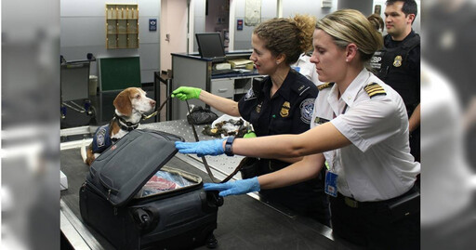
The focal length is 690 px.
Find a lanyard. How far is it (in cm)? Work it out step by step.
Position in the image: (337, 150)
Edge pixels: (333, 172), (346, 103)
Size in the image = sqrt((346 - 333)**2 + (172 - 103)**2) = 70 px
Physical size ~ 27.1 cm
Distance = focal length * physical size / size in the image = 690 * 27.1 / 70 = 267.1 cm
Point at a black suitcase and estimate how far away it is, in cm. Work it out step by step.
Position in the image: (146, 211)
Edge pixels: (92, 166), (215, 239)
Size in the image = sqrt((215 - 92)**2 + (239 - 166)**2) = 143 px
Physical size ~ 52.1 cm
Distance = focal length * physical size / size in the image = 690 * 52.1 / 143 = 251.4 cm
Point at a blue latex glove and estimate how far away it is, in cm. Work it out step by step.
Position in the image: (234, 187)
Edge pixels: (204, 189), (258, 185)
Size in the image = sqrt((258 - 204)**2 + (189 - 185)**2) = 54 px
Physical size ~ 20.9 cm
Distance = focal length * physical size / size in the image = 690 * 20.9 / 54 = 267.1 cm
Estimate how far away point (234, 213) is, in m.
2.92
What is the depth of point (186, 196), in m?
2.57
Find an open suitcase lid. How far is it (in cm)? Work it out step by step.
Position in the image: (131, 164)
Edge pixels: (97, 190), (171, 134)
Size in the image = sqrt((171 - 97)**2 + (190 - 134)**2) = 93 px
Physical size ~ 34.1 cm
Distance = focal length * physical size / size in the image = 690 * 34.1 / 93 = 253.0 cm
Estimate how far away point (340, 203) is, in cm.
272.0
